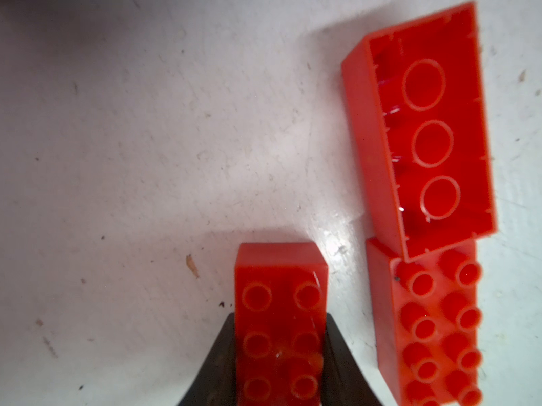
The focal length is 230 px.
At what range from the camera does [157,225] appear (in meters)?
0.09

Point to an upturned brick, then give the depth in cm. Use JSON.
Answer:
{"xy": [421, 134], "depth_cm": 6.9}

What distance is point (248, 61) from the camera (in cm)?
7.9

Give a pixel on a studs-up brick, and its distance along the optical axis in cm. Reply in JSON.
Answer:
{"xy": [428, 326], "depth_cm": 7.9}

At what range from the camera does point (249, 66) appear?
7.9 centimetres

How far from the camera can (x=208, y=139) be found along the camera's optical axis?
0.08m

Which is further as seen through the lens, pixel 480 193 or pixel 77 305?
pixel 77 305

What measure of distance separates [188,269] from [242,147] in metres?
0.05

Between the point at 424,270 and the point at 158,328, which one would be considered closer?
the point at 424,270

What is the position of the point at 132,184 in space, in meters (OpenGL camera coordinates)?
(-0.051, 0.007, -0.086)

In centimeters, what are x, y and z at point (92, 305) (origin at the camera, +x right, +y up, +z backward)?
(-7.2, -3.9, -9.4)

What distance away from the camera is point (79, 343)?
0.10m

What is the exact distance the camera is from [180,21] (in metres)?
0.08

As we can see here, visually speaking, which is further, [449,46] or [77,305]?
[77,305]

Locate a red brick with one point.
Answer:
(280, 281)

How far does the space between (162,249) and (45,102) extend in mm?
61

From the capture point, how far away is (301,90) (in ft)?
0.27

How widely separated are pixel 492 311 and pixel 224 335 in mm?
121

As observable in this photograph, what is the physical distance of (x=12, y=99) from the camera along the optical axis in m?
0.08

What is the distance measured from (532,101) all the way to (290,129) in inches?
3.78
